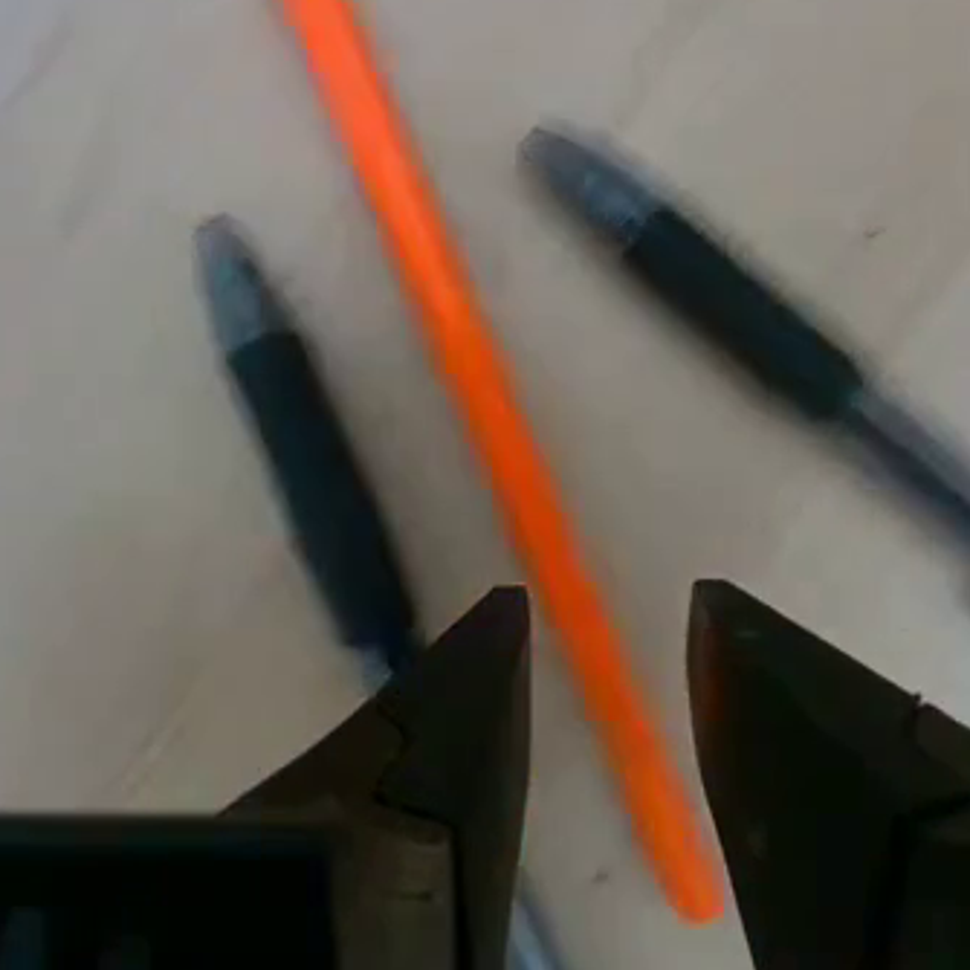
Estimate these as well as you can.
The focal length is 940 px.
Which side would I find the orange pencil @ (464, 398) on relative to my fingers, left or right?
left

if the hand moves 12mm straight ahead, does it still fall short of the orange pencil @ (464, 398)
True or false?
true

